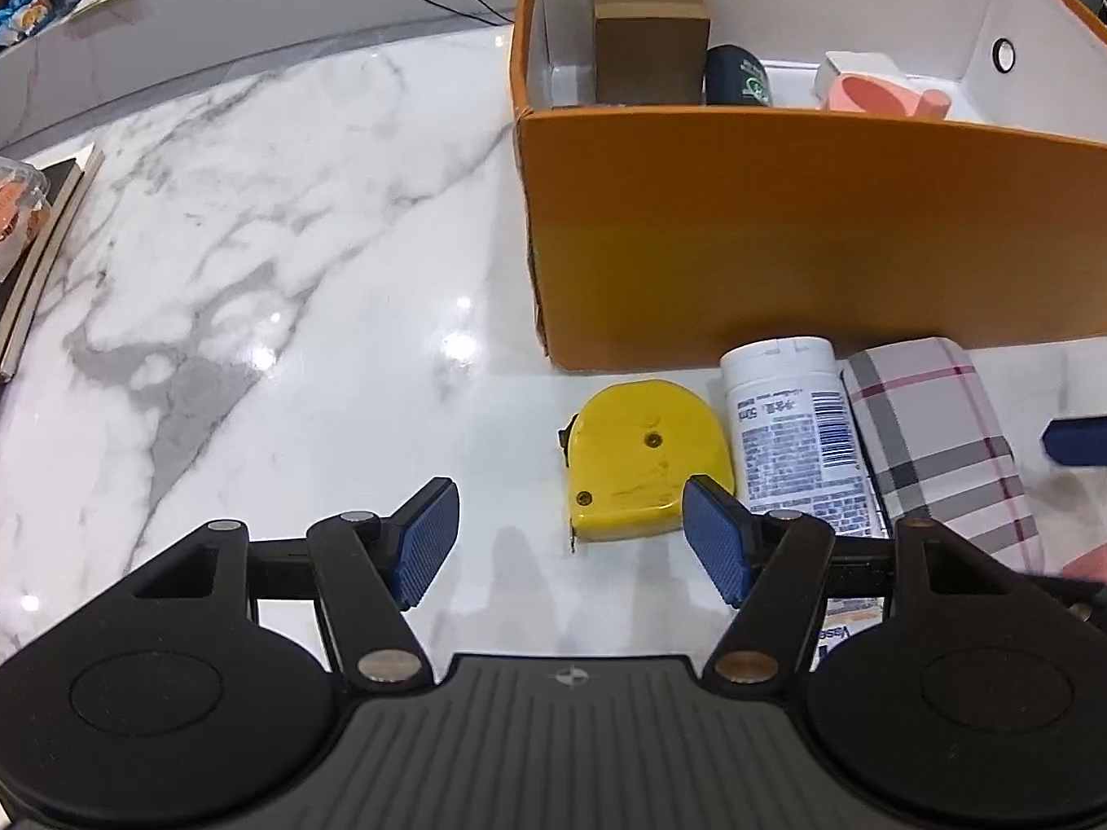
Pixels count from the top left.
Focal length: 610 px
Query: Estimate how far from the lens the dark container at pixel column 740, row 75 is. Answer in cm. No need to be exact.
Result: 27 cm.
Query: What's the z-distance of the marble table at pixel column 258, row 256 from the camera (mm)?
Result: 271 mm.
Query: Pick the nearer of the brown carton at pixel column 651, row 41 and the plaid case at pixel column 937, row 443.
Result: The plaid case.
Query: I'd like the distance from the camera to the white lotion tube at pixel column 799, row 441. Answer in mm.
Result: 179 mm.
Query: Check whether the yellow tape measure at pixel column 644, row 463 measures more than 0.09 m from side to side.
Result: No.
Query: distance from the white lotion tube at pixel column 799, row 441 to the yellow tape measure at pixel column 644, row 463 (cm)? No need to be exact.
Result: 5 cm.
